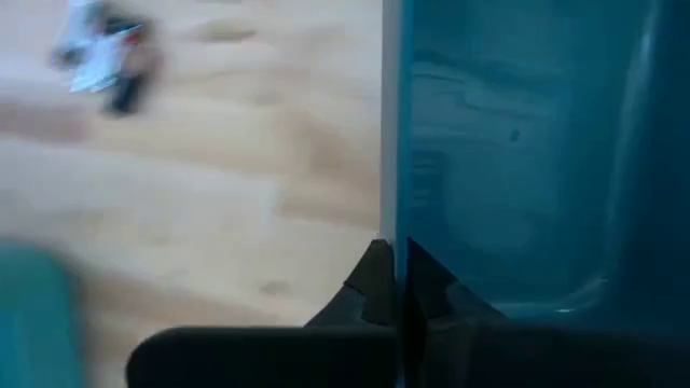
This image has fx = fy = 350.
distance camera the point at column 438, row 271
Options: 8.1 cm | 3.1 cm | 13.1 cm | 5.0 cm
8.1 cm
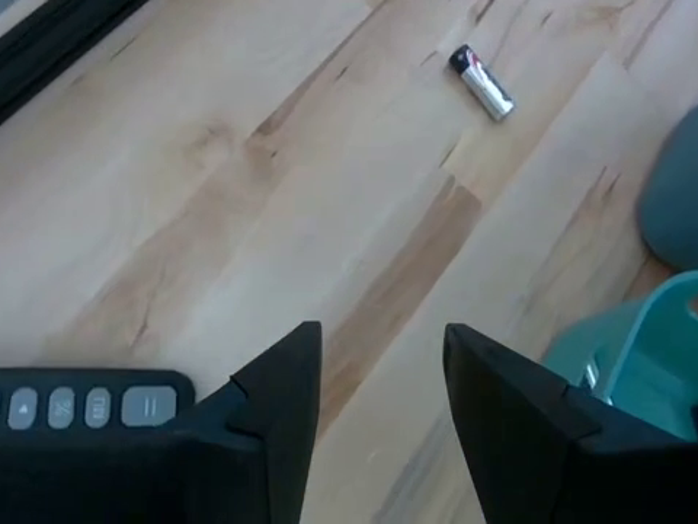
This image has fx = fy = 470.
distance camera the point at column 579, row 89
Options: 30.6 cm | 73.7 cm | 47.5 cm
30.6 cm
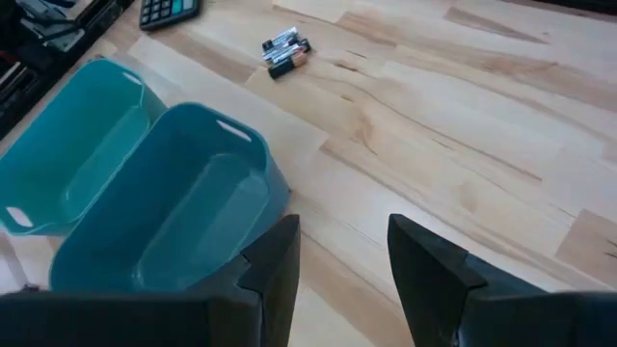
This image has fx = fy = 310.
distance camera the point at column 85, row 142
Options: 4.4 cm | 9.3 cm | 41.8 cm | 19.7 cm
41.8 cm
